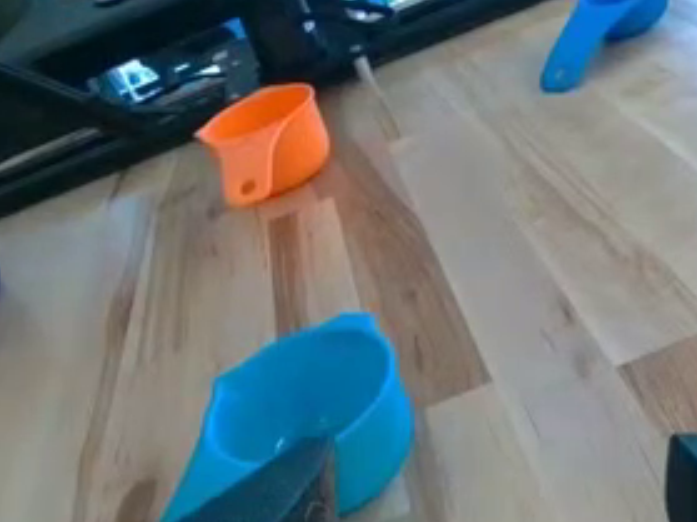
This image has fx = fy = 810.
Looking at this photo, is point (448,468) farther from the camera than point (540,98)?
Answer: No
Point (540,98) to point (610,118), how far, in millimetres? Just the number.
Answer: 69
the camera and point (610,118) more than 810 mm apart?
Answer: No
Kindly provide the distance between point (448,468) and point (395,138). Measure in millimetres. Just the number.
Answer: 321
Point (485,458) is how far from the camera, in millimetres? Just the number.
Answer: 282
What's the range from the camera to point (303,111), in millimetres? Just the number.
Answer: 535
